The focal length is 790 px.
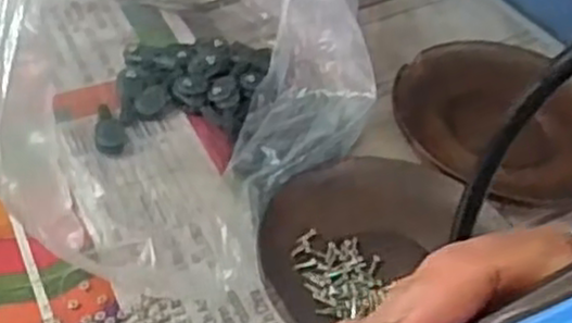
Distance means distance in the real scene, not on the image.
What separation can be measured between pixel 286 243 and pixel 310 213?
0.078 feet

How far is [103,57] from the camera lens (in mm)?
444

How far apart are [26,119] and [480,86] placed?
249mm

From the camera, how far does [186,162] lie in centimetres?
39.5

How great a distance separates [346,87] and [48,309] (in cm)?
17.7

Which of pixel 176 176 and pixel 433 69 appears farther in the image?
pixel 433 69

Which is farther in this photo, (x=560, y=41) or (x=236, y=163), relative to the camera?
(x=560, y=41)

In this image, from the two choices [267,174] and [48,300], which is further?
[267,174]

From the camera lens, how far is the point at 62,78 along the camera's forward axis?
0.430 metres

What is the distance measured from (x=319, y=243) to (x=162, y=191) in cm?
8.0

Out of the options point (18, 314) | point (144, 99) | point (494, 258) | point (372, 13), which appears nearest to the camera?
point (494, 258)

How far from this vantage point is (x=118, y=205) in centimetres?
36.8

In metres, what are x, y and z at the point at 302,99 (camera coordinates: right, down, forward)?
(0.008, -0.031, 0.400)

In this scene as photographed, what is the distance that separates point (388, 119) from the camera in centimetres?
42.6

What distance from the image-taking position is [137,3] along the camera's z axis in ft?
1.573

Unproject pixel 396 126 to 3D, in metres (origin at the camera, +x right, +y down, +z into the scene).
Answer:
(0.057, -0.018, 0.421)

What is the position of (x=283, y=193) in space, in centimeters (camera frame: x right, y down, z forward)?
(-0.1, 1.4, 37.0)

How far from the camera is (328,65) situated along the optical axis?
39.5cm

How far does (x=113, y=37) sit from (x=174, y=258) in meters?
0.163

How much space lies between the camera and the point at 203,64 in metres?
0.430

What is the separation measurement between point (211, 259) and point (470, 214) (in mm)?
130

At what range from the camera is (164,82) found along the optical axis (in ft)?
1.369

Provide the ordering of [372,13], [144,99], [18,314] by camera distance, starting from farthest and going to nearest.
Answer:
1. [372,13]
2. [144,99]
3. [18,314]
